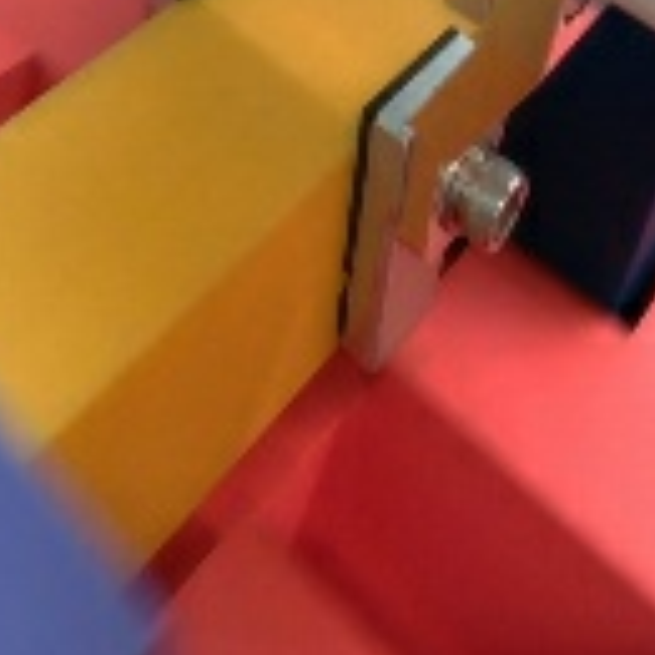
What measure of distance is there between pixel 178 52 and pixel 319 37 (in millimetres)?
22

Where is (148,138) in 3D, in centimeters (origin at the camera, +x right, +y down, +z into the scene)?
(-2.5, -1.9, 10.7)

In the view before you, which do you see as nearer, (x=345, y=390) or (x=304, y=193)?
(x=304, y=193)

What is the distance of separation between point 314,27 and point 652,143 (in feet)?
0.179

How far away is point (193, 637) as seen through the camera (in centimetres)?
11.1

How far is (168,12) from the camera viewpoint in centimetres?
12.3

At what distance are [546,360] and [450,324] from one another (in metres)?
0.017

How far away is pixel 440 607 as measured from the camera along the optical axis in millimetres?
158

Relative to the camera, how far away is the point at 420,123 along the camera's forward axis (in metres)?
0.111

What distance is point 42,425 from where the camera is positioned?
82mm

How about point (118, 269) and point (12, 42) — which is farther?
point (12, 42)

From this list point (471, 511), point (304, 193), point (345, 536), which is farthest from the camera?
point (345, 536)

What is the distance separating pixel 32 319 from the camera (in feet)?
0.292

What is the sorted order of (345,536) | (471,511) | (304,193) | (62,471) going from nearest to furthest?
(62,471)
(304,193)
(471,511)
(345,536)

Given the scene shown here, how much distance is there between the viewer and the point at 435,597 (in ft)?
0.517

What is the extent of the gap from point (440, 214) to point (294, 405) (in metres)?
0.042

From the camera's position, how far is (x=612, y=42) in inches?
5.04

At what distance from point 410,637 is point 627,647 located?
0.154ft

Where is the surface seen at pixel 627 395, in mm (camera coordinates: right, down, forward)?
(51, 9, 141)

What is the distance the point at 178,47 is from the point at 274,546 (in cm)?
5.8

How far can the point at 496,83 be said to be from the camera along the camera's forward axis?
0.386ft

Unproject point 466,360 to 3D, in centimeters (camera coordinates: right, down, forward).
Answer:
(2.4, 0.4, 14.2)

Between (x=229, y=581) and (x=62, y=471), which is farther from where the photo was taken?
(x=229, y=581)
